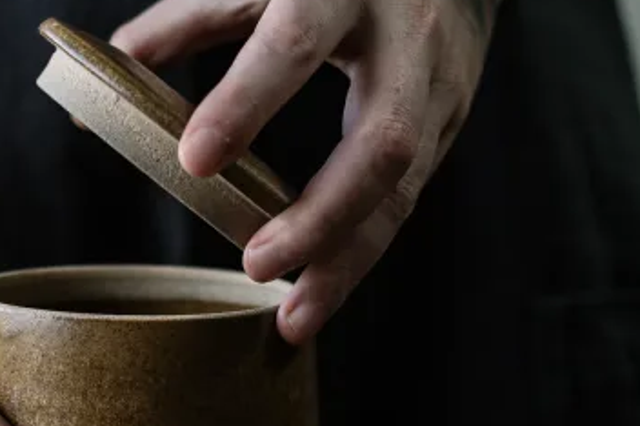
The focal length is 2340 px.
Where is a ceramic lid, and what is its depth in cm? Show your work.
Pixel: (155, 131)
Edge pixels: (40, 33), (264, 223)
Size in pixels = sqrt((264 - 40)**2 + (223 - 33)**2) = 294 px
Real size ~ 9.6 cm
Depth = focal length * real size / size in pixels = 2340 * 9.6 / 294 = 76.4 cm
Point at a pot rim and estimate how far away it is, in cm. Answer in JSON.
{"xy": [91, 272], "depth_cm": 86.6}
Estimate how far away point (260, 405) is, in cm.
78.9
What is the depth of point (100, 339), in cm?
77.0
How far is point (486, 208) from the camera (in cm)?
105.9
